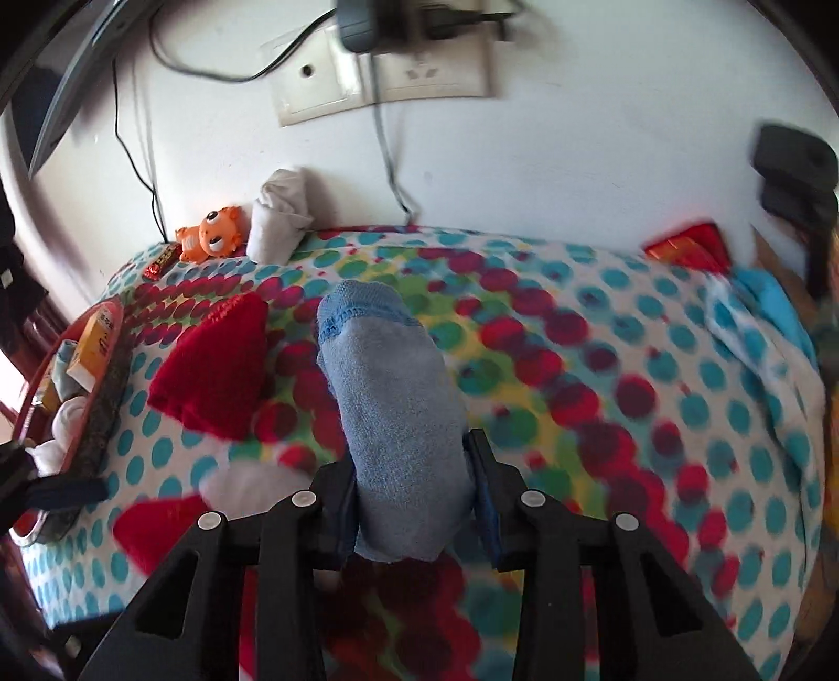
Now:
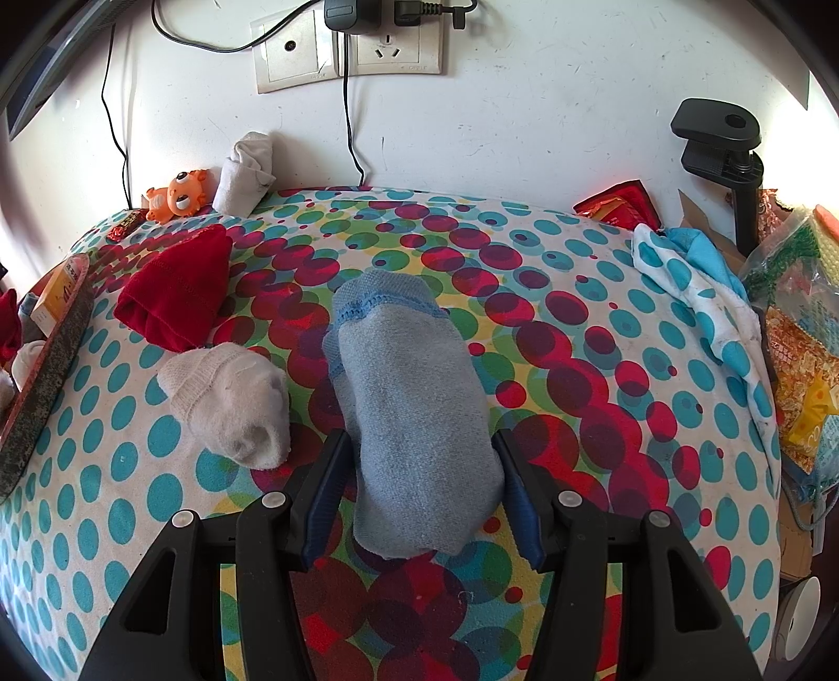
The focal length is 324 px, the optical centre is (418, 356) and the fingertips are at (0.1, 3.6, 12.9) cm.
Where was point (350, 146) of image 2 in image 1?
[391, 182]
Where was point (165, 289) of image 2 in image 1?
[198, 382]
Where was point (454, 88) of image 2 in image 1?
[504, 112]
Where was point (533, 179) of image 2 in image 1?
[598, 216]
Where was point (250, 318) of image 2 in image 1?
[293, 407]
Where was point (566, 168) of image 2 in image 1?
[633, 203]
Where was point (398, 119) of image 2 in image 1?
[442, 151]
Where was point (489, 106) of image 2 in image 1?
[544, 132]
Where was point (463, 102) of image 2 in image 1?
[514, 129]
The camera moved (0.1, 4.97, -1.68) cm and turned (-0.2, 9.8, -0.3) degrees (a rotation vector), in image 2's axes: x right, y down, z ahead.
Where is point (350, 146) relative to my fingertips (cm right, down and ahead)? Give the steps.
In image 1: (391, 182)
Lens distortion: too large to triangulate
Estimated depth ≈ 24.7 cm
Right of the camera ≈ -6.3 cm
Down from the camera ≈ -19.3 cm
Offset = (right, down, depth) − fingertips = (-6.3, -19.3, 24.7) − (0.1, 3.6, 12.9) = (-6.4, -22.9, 11.8) cm
Between the fingers? no
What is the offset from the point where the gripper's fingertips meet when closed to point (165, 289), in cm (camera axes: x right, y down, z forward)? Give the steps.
In image 1: (198, 382)
Lens distortion: too large to triangulate
Estimated depth ≈ 13.6 cm
Right of the camera ≈ -14.0 cm
Down from the camera ≈ -3.7 cm
Offset = (right, down, depth) − fingertips = (-14.0, -3.7, 13.6) − (0.1, 3.6, 12.9) = (-14.1, -7.3, 0.7) cm
Between the fingers? no
